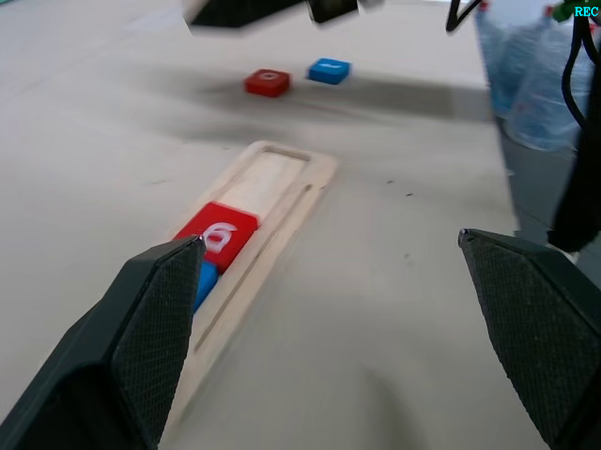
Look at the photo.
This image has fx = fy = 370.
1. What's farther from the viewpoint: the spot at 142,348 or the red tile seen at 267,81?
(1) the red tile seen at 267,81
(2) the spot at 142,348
(1) the red tile seen at 267,81
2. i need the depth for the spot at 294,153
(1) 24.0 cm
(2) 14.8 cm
(1) 24.0 cm
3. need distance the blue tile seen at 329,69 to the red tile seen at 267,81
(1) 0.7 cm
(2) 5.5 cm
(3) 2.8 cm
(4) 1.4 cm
(2) 5.5 cm
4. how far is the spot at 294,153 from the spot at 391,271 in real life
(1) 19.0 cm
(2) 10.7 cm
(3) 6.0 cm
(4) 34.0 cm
(2) 10.7 cm
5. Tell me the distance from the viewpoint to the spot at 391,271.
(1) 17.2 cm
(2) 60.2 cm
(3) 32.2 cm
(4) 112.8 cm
(1) 17.2 cm
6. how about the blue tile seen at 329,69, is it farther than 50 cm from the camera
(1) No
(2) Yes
(1) No
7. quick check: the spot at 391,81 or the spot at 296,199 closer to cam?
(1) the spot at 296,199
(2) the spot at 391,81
(1) the spot at 296,199
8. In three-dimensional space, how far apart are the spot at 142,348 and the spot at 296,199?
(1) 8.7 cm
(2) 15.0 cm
(2) 15.0 cm
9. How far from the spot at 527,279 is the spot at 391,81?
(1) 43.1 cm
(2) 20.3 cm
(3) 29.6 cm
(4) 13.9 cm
(3) 29.6 cm
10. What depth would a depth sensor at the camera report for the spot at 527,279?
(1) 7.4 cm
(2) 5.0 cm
(1) 7.4 cm
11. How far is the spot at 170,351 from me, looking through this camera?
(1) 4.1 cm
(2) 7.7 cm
(2) 7.7 cm
